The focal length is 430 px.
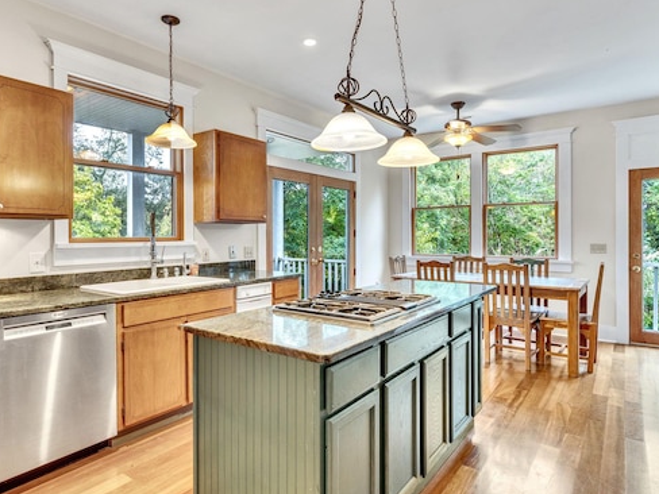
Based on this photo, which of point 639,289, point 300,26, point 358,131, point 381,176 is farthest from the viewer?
point 381,176

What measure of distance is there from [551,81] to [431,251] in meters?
2.82

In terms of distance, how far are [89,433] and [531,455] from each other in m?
2.51

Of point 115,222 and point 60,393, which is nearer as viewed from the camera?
point 60,393

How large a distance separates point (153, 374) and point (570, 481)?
7.98 ft

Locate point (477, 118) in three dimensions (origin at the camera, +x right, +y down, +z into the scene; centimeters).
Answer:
(190, -166, 554)

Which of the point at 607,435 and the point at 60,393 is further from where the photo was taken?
the point at 607,435

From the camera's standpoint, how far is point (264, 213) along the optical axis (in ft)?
13.1

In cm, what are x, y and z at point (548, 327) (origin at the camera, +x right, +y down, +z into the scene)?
(210, 76, 418)

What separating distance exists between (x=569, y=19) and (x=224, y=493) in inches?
140

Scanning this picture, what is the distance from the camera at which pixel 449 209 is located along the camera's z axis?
623cm

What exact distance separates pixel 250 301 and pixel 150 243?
2.93 feet

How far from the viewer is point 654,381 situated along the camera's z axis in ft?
12.4

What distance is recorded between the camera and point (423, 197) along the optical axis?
646 cm

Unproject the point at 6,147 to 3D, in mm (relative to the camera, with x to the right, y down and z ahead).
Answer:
(-1796, -552, 2334)

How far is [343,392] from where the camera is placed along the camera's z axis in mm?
1495

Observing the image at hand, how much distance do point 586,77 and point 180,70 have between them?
3779 millimetres

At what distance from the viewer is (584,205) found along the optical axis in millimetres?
5267

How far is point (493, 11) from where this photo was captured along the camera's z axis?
114 inches

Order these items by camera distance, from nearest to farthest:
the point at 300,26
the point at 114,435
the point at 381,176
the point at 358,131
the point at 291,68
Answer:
1. the point at 358,131
2. the point at 114,435
3. the point at 300,26
4. the point at 291,68
5. the point at 381,176

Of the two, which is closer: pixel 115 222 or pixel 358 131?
pixel 358 131

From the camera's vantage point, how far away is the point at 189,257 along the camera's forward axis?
3.65m

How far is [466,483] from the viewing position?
2256mm
